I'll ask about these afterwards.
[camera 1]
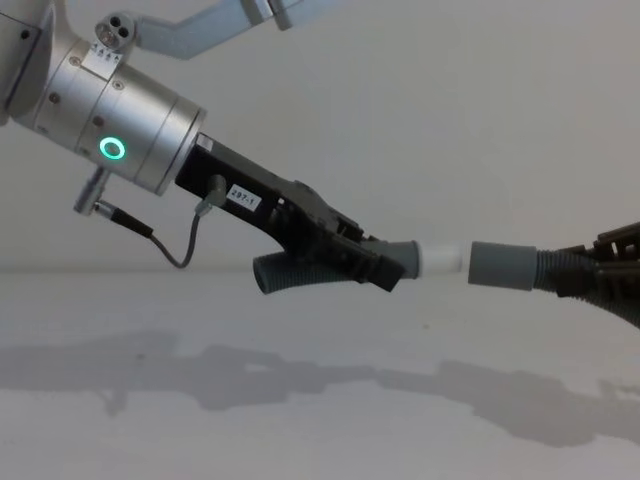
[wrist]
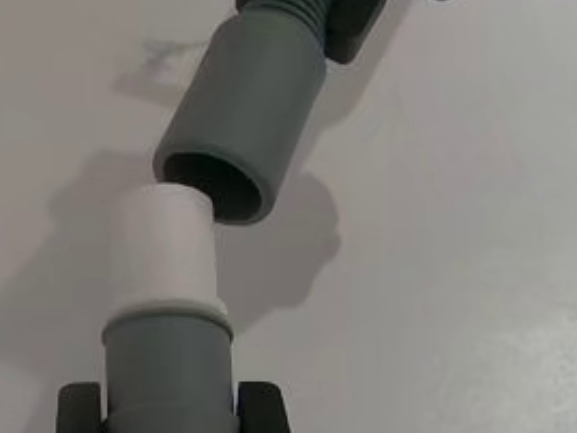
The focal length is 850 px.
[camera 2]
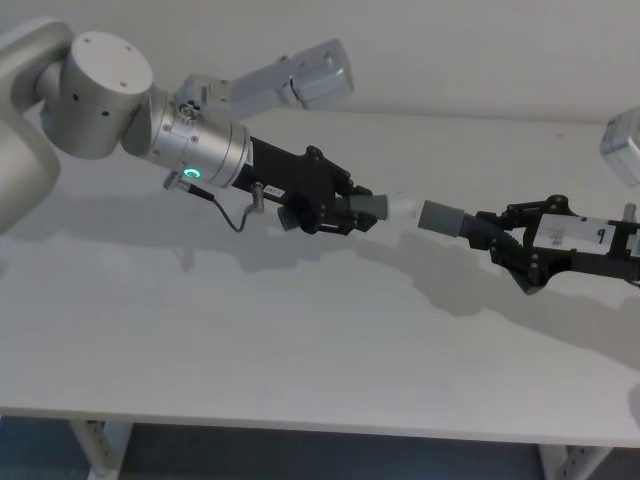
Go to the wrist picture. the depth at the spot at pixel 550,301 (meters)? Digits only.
0.279
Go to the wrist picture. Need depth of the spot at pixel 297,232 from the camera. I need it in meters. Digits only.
0.282
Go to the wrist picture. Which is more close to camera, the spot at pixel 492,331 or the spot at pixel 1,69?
spot at pixel 492,331
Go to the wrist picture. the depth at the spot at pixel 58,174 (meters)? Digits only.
0.291
